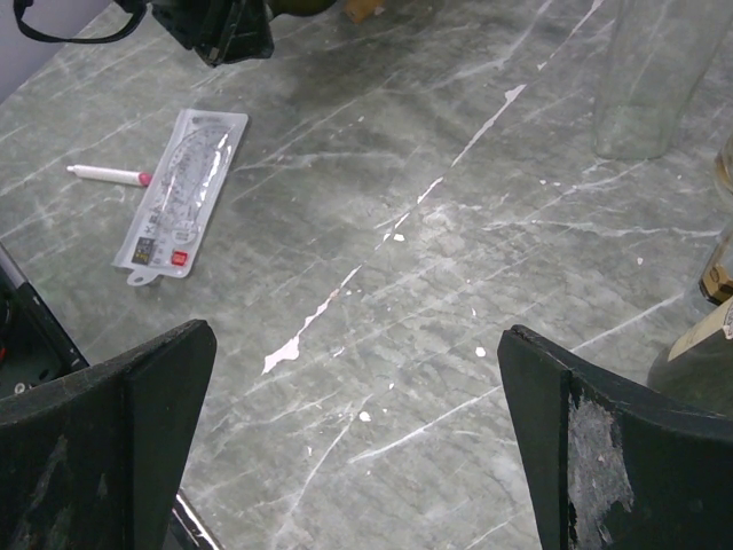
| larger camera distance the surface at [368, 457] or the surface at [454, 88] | the surface at [454, 88] |
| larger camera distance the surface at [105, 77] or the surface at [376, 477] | the surface at [105, 77] |
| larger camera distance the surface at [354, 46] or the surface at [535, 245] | the surface at [354, 46] |
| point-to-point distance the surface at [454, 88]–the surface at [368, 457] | 32 cm |
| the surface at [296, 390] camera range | 38 cm |
